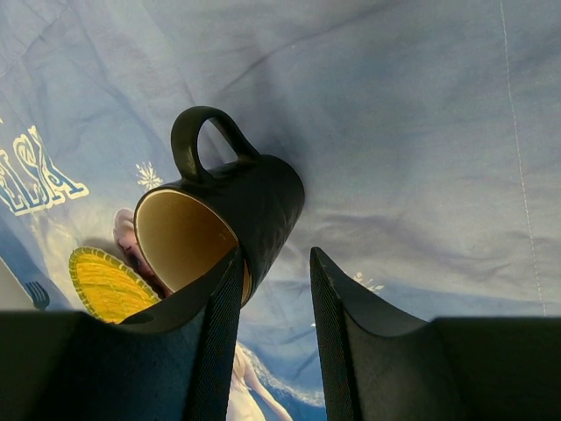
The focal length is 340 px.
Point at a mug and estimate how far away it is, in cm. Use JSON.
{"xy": [244, 203], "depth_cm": 15.4}
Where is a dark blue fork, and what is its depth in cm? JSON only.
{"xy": [38, 293], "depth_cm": 58.5}
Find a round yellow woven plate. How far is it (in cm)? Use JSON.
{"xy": [111, 291], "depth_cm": 40.3}
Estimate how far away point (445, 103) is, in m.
0.144
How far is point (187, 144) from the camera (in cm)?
14.0
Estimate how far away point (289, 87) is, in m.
0.176
